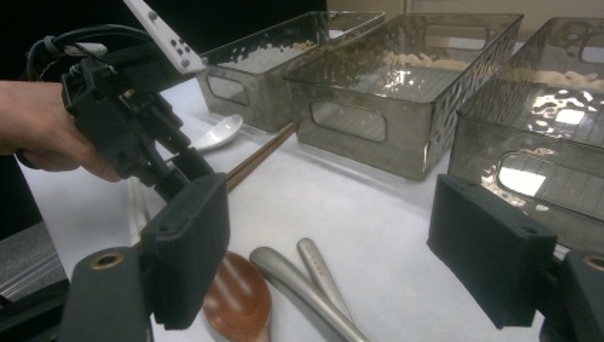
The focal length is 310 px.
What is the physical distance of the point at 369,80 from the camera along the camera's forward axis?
43.0 cm

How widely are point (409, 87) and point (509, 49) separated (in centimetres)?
11.8

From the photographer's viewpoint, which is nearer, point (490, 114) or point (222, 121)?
point (490, 114)

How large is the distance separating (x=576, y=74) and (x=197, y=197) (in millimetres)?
451

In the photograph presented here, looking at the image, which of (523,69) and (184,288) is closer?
(184,288)

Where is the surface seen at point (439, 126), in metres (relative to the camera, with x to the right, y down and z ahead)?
(0.110, -0.036, 0.248)

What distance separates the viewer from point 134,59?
213 millimetres

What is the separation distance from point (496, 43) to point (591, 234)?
0.668 ft

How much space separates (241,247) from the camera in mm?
245

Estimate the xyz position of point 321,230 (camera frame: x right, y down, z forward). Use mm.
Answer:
(16, 47, 247)

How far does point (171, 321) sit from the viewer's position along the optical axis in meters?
0.067

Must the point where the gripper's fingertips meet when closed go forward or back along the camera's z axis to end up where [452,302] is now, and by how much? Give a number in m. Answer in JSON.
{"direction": "forward", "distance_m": 0.073}

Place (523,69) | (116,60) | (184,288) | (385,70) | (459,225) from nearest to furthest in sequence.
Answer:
(184,288) → (459,225) → (116,60) → (523,69) → (385,70)

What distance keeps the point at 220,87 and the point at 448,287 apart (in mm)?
340

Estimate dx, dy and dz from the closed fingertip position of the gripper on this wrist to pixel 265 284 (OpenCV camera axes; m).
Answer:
(-0.032, 0.067, 0.089)

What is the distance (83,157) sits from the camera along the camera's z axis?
0.232 metres

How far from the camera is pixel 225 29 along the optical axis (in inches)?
34.25

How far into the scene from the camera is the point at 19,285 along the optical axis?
1.085m

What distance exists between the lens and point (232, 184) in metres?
0.308

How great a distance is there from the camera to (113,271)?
0.057m

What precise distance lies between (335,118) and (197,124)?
218 mm

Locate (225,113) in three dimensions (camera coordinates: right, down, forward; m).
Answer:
(-0.104, -0.080, 0.427)

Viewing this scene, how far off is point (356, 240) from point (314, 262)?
39 millimetres

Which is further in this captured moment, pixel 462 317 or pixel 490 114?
pixel 490 114

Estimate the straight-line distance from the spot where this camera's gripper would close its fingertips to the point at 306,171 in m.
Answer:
0.197

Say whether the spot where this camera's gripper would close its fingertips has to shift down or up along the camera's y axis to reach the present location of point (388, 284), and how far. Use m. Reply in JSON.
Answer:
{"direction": "down", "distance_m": 0.067}

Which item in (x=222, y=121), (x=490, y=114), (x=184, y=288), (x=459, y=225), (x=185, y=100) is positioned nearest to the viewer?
(x=184, y=288)
